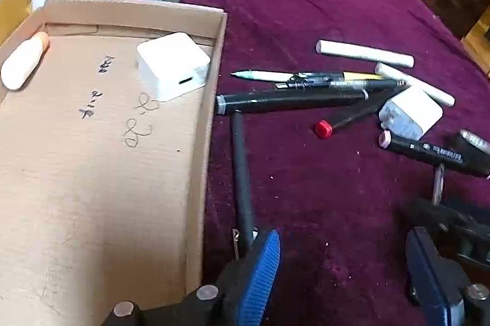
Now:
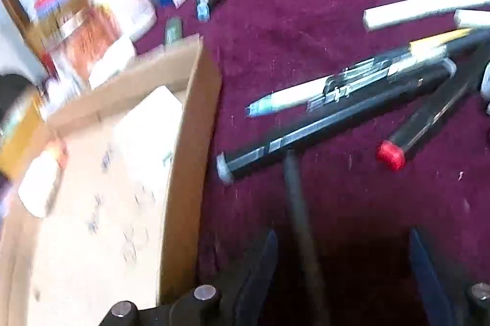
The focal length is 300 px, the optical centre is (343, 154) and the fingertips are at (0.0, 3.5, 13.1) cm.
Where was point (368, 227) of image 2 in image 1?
[301, 162]
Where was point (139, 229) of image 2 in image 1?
[141, 125]
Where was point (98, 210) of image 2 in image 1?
[94, 101]
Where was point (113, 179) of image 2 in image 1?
[111, 81]
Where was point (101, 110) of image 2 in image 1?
[106, 25]
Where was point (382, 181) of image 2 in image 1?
[313, 141]
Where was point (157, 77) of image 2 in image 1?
[176, 24]
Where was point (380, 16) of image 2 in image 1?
[328, 47]
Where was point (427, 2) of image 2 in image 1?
[360, 49]
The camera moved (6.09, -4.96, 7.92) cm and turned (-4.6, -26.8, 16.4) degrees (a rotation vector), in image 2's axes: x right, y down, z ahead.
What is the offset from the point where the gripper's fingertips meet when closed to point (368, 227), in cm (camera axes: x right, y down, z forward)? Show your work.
In image 1: (301, 162)
Lens distortion: small
Without the rotation = (301, 162) rotated by (4.6, 26.8, -16.4) degrees = (444, 129)
Parallax in y = 129 - 227 = -98 px
Pixels from centre = 129 - 154 = -25 px
Depth = (focal length * move down - pixels from centre * move ahead) / parallax = (300 * (-4.96) - (-25) * 7.92) / (-98) = (-1488 - (-198)) / (-98) = -1290 / (-98) = 13.2 cm
Right of the camera = (x - centre x) * depth / focal length = (368 - 343) * 13.2 / 300 = 1.1 cm
Down from the camera = (y - centre y) * depth / focal length = (227 - 154) * 13.2 / 300 = 3.2 cm
From the fingertips = (right, down, depth) - fingertips = (1.1, 3.2, 13.2) - (0.0, 3.5, 13.1) = (1.1, -0.3, 0.1) cm
Between the fingers? yes
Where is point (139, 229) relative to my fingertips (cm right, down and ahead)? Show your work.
In image 1: (141, 125)
Lens distortion: large, but it has little effect on this depth
Without the rotation = (141, 125) rotated by (4.6, 26.8, -16.4) degrees = (300, 138)
Parallax in x = 300 - 139 = 161 px
Pixels from centre = 300 - 343 = -43 px
Depth = (focal length * move right - pixels from centre * move ahead) / parallax = (300 * 6.09 - (-43) * 7.92) / 161 = (1827 - (-340.56)) / 161 = 2167.56 / 161 = 13.5 cm
Right of the camera: about -11.4 cm
Down from the camera: about 4.2 cm
From the fingertips = (right, down, depth) - fingertips = (-11.4, 4.2, 13.5) - (0.0, 3.5, 13.1) = (-11.4, 0.7, 0.4) cm
Between the fingers? no
